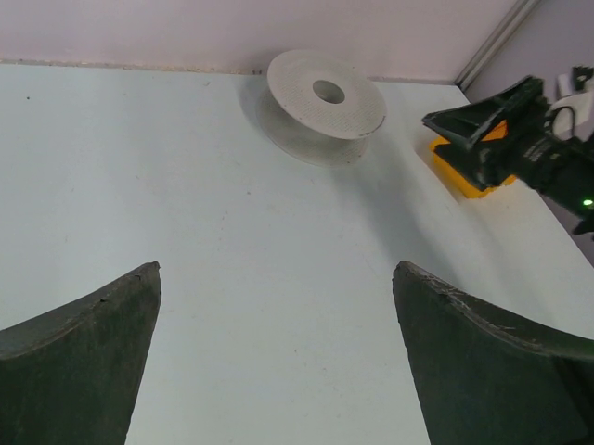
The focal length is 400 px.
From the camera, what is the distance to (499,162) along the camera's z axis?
0.462 m

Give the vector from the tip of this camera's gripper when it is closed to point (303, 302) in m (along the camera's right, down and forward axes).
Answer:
(0.015, 0.077, 0.333)

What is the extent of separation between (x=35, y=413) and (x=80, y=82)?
23.43 inches

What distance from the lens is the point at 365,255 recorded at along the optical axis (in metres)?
0.554

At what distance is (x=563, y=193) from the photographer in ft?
1.374

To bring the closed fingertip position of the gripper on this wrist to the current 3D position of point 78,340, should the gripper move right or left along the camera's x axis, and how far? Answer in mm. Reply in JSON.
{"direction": "left", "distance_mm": 41}

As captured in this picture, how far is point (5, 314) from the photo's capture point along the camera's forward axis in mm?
363

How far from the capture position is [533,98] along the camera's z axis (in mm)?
438

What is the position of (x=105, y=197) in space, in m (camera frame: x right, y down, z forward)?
(-0.230, -0.031, 0.468)

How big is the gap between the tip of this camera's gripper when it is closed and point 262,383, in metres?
0.303

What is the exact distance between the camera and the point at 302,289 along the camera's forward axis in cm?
49.1

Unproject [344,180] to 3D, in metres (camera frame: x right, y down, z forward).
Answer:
(0.073, -0.065, 0.623)

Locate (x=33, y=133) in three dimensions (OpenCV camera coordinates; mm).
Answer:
(-329, -111, 481)

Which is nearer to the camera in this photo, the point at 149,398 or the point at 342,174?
the point at 149,398

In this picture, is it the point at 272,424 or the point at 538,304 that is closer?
the point at 272,424

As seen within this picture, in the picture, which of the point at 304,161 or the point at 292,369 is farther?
the point at 304,161

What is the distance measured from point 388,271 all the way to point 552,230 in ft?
1.261

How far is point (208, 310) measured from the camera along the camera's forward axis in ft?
1.427

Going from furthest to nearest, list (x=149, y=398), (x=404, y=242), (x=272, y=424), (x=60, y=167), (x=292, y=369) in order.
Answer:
(x=404, y=242), (x=60, y=167), (x=292, y=369), (x=272, y=424), (x=149, y=398)

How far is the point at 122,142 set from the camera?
52.0cm

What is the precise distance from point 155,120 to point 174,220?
6.69 inches

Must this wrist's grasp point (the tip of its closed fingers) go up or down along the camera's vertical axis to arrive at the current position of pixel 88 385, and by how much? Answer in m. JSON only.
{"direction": "down", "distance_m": 0.019}

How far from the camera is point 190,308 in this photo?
1.411 feet

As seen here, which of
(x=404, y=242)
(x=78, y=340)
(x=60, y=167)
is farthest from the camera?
(x=404, y=242)

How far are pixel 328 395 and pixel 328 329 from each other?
7.4cm

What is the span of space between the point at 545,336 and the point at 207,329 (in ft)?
1.254

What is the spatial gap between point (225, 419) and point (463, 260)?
419 mm
